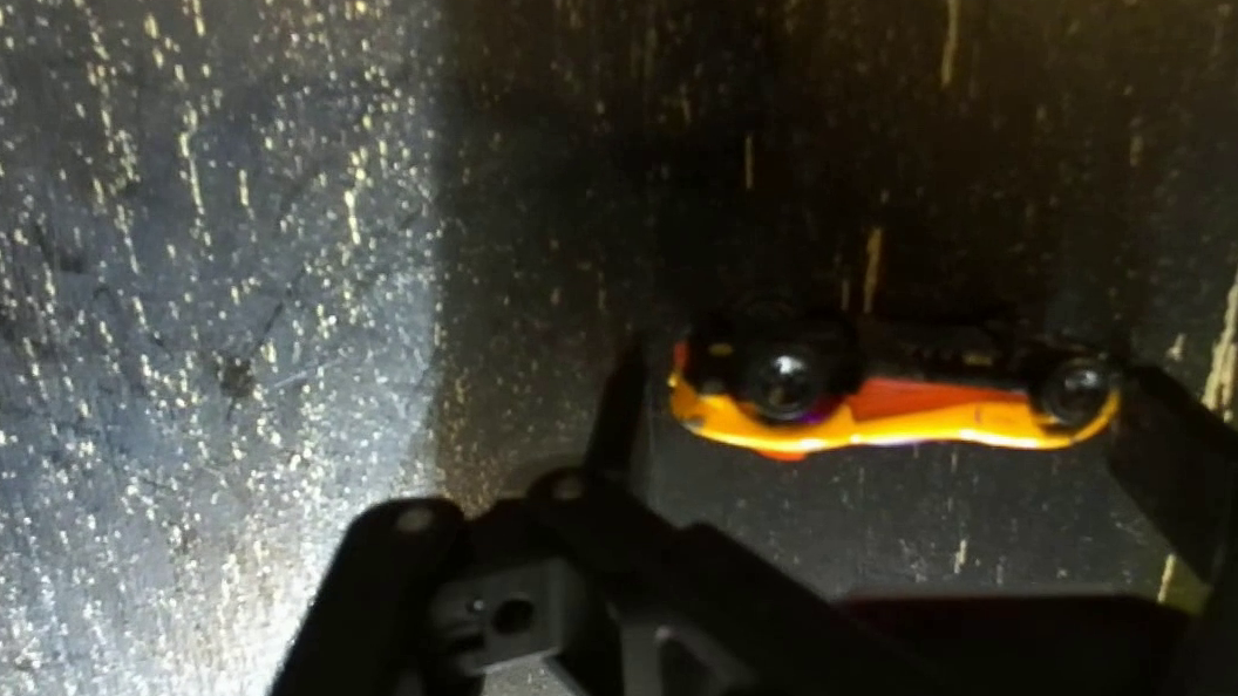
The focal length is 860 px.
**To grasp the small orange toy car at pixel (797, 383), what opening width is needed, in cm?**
2.1 cm

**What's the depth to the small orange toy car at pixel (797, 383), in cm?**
13.2 cm

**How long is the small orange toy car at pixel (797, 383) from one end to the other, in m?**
0.072 m

